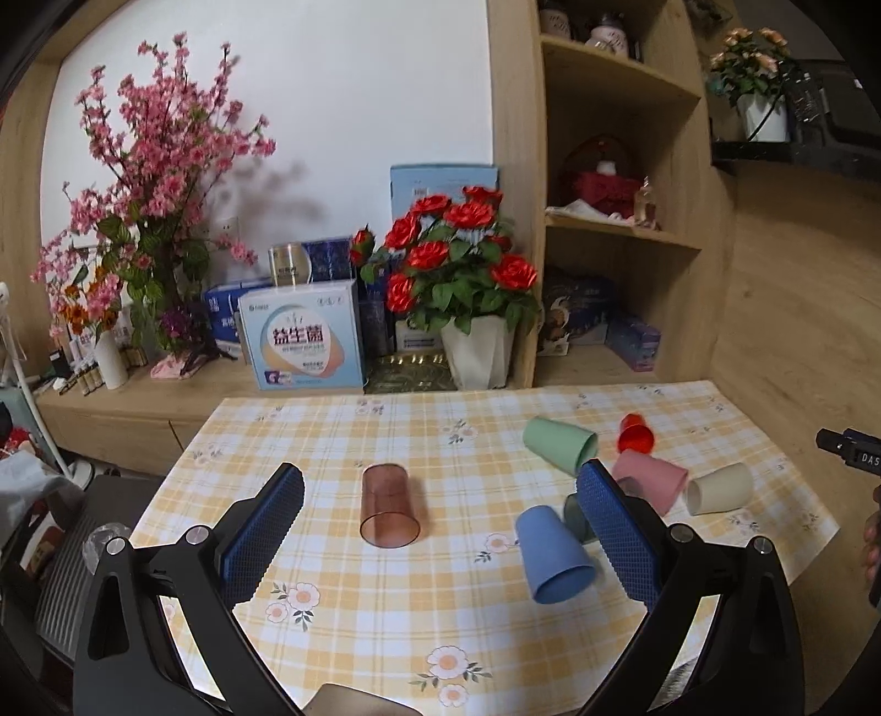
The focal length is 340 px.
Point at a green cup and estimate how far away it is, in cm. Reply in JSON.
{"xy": [567, 446], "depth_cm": 44.8}
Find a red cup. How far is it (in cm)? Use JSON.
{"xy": [634, 436], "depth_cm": 49.9}
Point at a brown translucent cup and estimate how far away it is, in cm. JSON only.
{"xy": [390, 525], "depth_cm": 34.7}
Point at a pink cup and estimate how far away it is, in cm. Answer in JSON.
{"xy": [650, 478], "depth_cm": 37.6}
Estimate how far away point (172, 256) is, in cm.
73.6
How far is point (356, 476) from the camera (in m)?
0.479
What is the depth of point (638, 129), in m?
0.664
